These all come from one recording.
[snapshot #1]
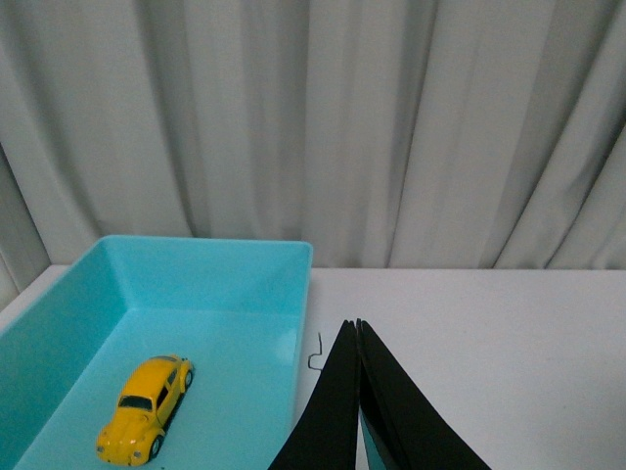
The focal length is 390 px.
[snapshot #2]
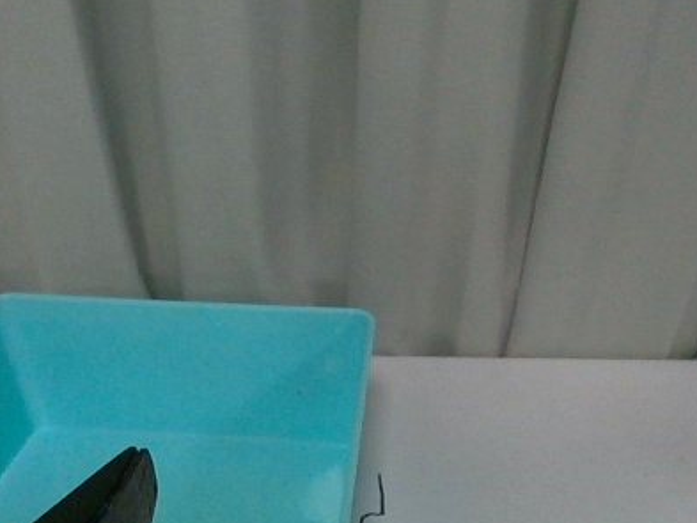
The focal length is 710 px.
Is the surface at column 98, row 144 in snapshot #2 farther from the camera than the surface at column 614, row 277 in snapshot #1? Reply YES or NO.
NO
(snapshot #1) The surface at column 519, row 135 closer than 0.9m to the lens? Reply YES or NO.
YES
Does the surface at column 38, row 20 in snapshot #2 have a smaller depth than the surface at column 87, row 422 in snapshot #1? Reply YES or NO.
NO
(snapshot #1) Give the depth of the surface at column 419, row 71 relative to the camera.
0.430m
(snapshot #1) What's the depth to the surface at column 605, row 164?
0.479m
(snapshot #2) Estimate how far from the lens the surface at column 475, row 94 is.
0.454m
